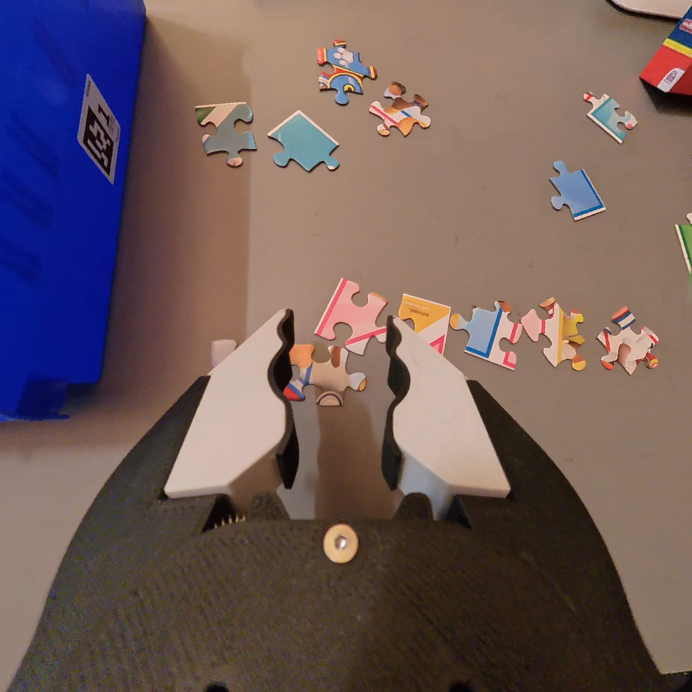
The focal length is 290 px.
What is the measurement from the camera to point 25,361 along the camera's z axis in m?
0.109

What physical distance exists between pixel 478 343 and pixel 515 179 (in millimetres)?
137

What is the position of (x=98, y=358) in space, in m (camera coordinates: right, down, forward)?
(-0.132, 0.006, 0.155)

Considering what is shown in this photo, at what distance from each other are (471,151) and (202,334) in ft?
0.773

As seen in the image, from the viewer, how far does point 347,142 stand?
0.687ft

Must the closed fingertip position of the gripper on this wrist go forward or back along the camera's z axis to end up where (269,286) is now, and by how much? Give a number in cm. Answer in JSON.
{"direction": "forward", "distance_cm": 2.8}

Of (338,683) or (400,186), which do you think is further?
(400,186)

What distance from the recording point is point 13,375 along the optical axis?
103mm

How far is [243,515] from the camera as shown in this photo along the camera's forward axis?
6.6cm

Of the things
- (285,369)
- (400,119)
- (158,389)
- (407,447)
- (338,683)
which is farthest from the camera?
(400,119)

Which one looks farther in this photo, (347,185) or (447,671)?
(347,185)

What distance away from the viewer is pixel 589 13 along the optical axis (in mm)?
271

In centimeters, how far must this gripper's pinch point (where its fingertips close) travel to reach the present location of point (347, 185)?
11.0

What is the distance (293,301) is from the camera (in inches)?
7.13

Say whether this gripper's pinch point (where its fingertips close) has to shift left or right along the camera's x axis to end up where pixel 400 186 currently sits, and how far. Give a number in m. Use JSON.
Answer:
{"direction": "right", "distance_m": 0.039}

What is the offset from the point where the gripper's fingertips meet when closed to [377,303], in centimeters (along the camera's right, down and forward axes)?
(2.0, -1.3, 3.5)

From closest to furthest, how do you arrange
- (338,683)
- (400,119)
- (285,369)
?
1. (338,683)
2. (285,369)
3. (400,119)

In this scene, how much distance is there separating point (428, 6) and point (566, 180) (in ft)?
0.623

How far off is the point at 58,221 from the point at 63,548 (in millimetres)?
153

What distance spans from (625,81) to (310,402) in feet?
1.281

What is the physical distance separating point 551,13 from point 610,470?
1.281 ft

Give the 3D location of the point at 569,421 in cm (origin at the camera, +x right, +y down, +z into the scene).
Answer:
(14.5, 4.9, 18.8)

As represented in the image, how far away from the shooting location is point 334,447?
0.167 meters

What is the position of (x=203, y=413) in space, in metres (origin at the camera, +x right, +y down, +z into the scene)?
(-0.039, 0.019, 0.080)

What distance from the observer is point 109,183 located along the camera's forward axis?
0.163 m

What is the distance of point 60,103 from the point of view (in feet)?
0.409

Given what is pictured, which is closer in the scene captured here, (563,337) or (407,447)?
(407,447)
